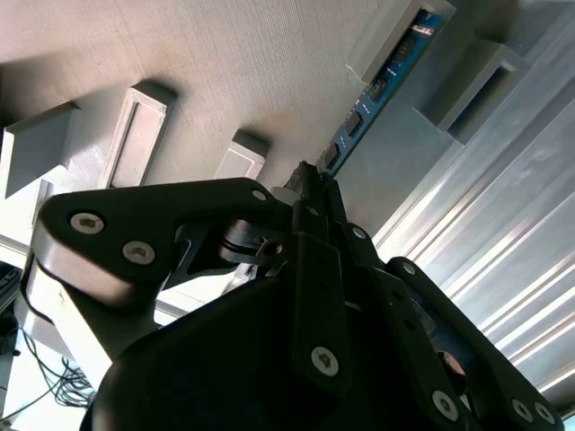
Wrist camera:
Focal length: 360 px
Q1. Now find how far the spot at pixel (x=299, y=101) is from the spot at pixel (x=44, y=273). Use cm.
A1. Approx. 11.9 cm.

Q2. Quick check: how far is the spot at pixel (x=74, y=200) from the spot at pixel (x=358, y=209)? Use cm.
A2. Approx. 13.6 cm.

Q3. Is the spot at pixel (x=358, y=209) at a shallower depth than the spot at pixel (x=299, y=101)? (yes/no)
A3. No.

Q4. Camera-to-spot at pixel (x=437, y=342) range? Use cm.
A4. Approx. 10.6 cm.

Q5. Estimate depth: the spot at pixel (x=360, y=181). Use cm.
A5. Approx. 17.8 cm.

